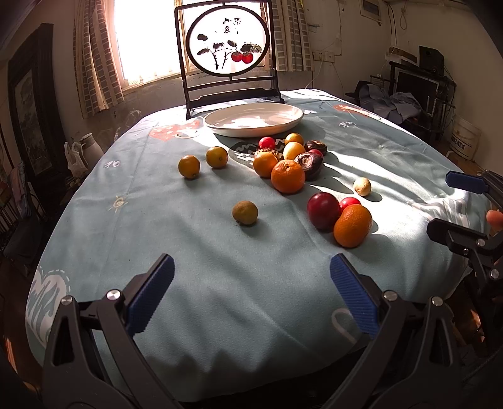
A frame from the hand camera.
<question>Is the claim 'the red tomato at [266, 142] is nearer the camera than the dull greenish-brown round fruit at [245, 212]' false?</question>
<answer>Yes</answer>
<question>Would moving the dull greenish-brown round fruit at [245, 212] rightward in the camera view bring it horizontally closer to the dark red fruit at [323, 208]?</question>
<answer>Yes</answer>
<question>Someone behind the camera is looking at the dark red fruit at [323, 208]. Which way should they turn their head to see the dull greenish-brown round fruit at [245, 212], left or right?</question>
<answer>Left</answer>
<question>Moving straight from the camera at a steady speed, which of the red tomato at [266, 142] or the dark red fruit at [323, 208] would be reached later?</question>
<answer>The red tomato</answer>
